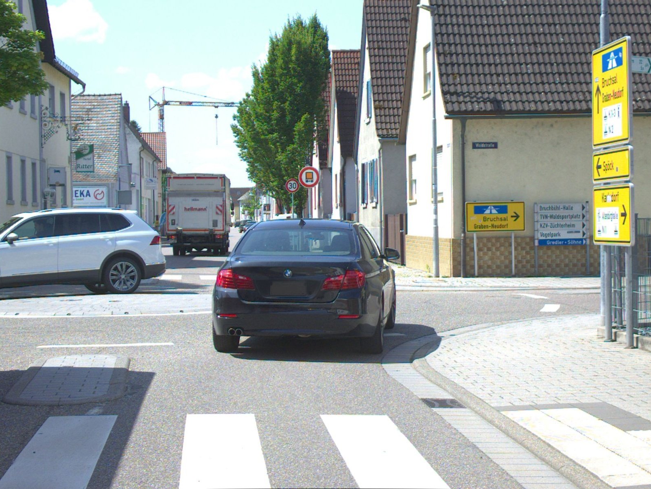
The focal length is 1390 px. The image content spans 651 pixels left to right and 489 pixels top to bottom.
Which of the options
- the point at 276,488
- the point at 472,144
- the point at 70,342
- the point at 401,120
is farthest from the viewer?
the point at 401,120

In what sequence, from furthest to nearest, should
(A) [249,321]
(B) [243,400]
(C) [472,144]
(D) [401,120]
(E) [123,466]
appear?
(D) [401,120] > (C) [472,144] > (A) [249,321] > (B) [243,400] > (E) [123,466]

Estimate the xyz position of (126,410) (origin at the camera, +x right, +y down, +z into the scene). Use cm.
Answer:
(-156, 129, 1094)

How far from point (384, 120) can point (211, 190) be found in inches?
514

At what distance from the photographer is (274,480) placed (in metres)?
8.07

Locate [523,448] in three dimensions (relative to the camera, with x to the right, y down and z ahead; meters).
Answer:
(1.34, 1.36, 9.41)

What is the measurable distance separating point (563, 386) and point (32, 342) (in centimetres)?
736

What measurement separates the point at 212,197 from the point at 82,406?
161 feet

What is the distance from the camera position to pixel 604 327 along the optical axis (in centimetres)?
1779

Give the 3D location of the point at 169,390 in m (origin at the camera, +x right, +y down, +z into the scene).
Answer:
(-1.35, 1.25, 12.02)

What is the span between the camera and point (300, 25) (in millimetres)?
59855

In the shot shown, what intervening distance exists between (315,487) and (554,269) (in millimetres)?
25294

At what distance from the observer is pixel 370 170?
53843 mm

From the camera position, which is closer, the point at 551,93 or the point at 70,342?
the point at 70,342

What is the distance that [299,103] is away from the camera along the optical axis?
5881 centimetres

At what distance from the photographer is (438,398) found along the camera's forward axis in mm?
11872

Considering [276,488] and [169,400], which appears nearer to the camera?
[276,488]

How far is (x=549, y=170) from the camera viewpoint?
32581mm

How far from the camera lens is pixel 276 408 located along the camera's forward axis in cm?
1098

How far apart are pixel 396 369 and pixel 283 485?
6.22 meters

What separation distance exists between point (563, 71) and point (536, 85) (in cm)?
84

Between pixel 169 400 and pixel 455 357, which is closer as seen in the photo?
pixel 169 400

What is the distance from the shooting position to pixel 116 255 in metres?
26.2
